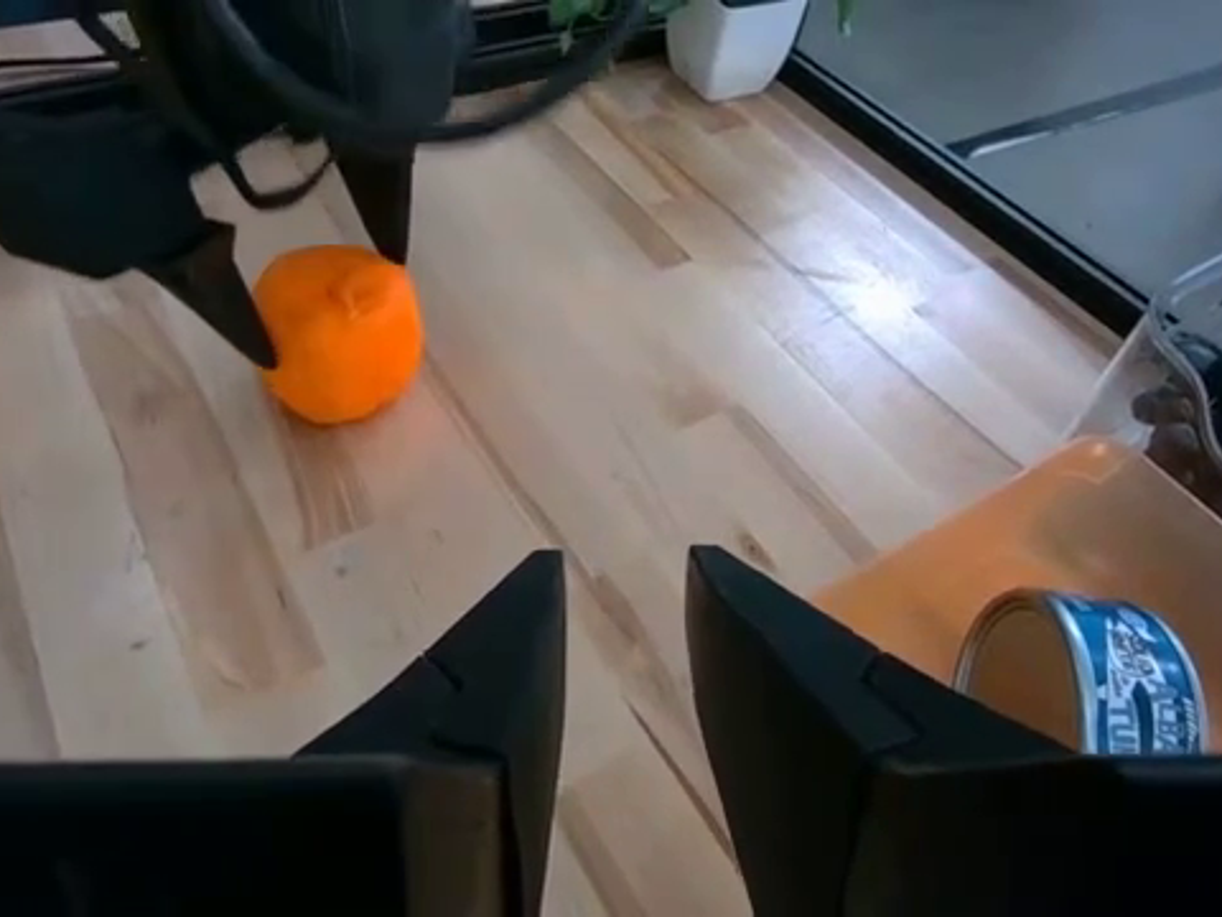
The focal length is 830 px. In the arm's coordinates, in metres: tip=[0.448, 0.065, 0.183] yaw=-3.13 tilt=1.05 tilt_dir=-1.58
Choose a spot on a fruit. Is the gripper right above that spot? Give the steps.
Fruit: pixel (339, 309)
Going straight down, the gripper lands at: (576, 902)
Offset right in the image ≈ -0.096 m
Offset up in the image ≈ 0.199 m
Image right, in the arm's axes = (cos(yaw), sin(yaw)) = (cos(-3.13), sin(-3.13)) = (-1.000, -0.012)
Image up, in the arm's axes = (-sin(yaw), cos(yaw)) = (0.012, -1.000)
Move = offset right · image right + offset up · image up = -0.096 · (-1.000, -0.012) + 0.199 · (0.012, -1.000) = (0.098, -0.198) m
Goal = tip + move = (0.448, 0.065) + (0.098, -0.198) = (0.546, -0.133) m
Distance to move = √(0.098² + (-0.198)²) = 0.221 m
Lined up (within 0.02 m)? 0.221 ≥ 0.02, so no
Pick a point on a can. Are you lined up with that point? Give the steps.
Can: pixel (1073, 663)
Going straight down, the gripper lands at: (576, 902)
Offset right in the image ≈ 0.139 m
Offset up in the image ≈ 0.046 m
Image right, in the arm's axes = (cos(yaw), sin(yaw)) = (cos(-3.13), sin(-3.13)) = (-1.000, -0.012)
Image up, in the arm's axes = (-sin(yaw), cos(yaw)) = (0.012, -1.000)
Move = offset right · image right + offset up · image up = 0.139 · (-1.000, -0.012) + 0.046 · (0.012, -1.000) = (-0.138, -0.048) m
Goal = tip + move = (0.448, 0.065) + (-0.138, -0.048) = (0.310, 0.017) m
Distance to move = √((-0.138)² + (-0.048)²) = 0.146 m
Lined up (within 0.02 m)? 0.146 ≥ 0.02, so no
